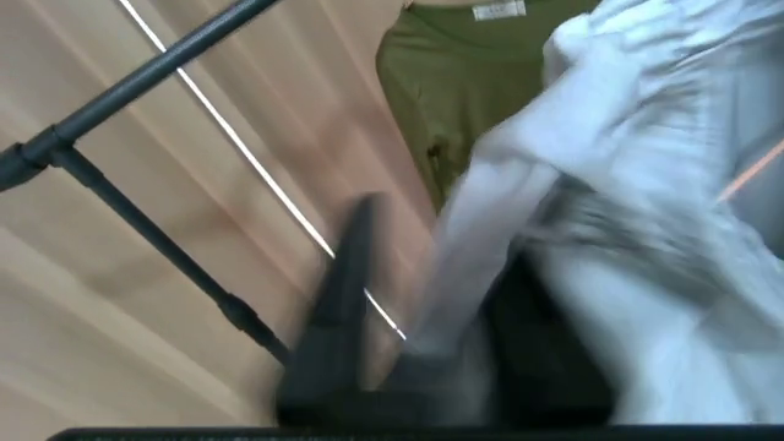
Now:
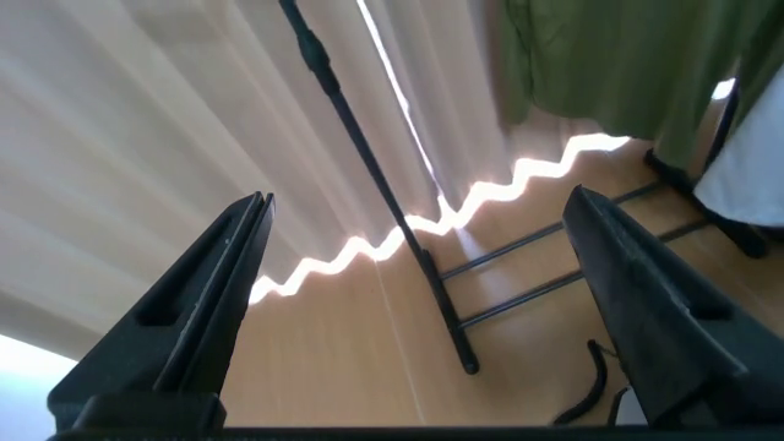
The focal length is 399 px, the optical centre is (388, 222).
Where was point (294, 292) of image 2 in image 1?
out of view
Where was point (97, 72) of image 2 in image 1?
[44, 334]
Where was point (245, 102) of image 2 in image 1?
[199, 330]
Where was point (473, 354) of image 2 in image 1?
out of view
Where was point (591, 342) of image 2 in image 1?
out of view
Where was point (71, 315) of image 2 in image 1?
out of view
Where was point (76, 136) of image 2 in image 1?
[21, 398]
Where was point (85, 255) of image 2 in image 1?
out of view
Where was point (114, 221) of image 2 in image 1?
out of view
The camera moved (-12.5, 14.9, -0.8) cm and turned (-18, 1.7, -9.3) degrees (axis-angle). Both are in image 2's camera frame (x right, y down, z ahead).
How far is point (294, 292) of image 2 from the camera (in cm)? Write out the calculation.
In image 1: out of view, so can't triangulate
Depth by eye ≈ 135.1 cm
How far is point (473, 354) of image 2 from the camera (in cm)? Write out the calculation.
In image 1: out of view, so can't triangulate
Depth by eye ≈ 102.8 cm
